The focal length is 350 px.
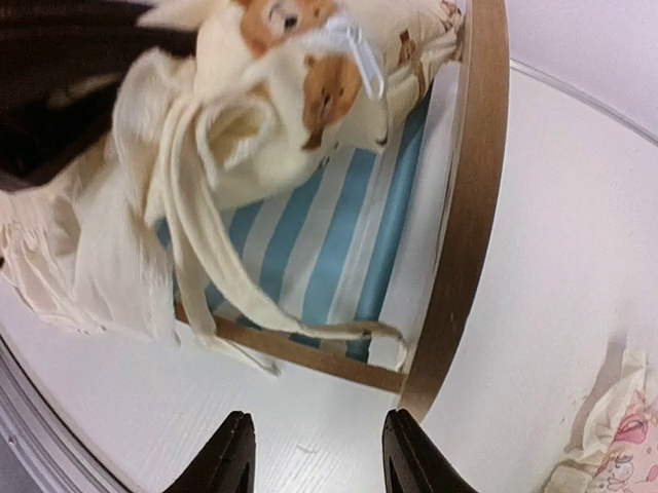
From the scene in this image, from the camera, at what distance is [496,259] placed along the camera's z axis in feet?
1.06

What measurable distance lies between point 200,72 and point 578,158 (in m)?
0.46

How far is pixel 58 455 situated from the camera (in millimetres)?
267

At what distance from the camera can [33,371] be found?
0.32 metres

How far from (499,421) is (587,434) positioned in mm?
89

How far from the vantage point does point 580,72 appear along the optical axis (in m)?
0.40

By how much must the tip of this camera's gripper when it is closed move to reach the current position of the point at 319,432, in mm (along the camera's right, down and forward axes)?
(-2, 109, 185)

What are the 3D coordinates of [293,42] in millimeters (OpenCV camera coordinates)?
(-7, -48, 73)

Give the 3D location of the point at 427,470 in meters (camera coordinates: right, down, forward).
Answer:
(0.022, 0.047, 0.062)

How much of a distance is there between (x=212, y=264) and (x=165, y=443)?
0.28 m

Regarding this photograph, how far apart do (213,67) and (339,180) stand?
207mm

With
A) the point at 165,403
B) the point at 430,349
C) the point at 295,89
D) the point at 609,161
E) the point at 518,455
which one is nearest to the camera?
the point at 295,89

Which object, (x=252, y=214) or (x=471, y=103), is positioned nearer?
(x=471, y=103)

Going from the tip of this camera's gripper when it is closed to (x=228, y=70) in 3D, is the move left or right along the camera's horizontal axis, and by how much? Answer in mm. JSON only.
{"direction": "left", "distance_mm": 21}

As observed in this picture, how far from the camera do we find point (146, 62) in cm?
7.1

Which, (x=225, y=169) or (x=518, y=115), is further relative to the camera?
(x=518, y=115)

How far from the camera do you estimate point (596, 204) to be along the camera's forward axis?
334 mm

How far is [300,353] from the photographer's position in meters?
0.18

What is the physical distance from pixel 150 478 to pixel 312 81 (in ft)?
1.20

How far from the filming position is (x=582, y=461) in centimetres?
21.5

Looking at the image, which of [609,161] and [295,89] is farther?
[609,161]

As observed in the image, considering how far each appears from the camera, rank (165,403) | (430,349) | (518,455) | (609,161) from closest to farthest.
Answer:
(430,349)
(518,455)
(165,403)
(609,161)

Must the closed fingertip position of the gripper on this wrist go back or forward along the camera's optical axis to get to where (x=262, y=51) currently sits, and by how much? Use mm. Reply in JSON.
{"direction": "back", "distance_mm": 22}

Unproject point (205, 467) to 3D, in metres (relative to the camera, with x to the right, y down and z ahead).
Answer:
(-0.025, 0.048, 0.064)

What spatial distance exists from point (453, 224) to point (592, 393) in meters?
0.33

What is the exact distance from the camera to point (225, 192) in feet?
0.32

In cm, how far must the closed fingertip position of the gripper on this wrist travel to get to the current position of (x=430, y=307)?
4.7
